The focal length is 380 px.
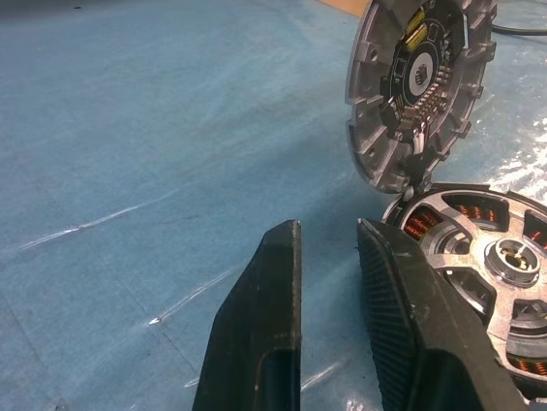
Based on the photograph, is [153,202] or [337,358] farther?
[153,202]

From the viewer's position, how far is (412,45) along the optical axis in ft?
0.430

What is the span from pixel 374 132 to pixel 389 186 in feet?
0.085

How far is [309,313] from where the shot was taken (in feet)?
0.502

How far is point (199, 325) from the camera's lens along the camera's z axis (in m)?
0.146

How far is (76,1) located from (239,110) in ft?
0.878

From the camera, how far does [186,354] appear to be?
13.8cm

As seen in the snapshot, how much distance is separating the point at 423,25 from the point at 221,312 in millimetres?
123

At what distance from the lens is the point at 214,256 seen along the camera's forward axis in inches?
6.69

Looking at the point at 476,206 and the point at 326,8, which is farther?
the point at 326,8

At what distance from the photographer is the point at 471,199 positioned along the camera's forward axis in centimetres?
16.8

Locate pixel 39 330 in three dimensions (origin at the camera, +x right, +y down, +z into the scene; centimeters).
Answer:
(-8.6, 4.6, 14.2)

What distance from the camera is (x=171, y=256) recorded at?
169mm

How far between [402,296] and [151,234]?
0.440 feet

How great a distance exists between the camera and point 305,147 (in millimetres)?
234

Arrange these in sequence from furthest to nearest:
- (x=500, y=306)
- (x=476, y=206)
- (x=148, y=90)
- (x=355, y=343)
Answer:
(x=148, y=90), (x=476, y=206), (x=355, y=343), (x=500, y=306)

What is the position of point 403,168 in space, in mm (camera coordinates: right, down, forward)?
(52, -15, 150)
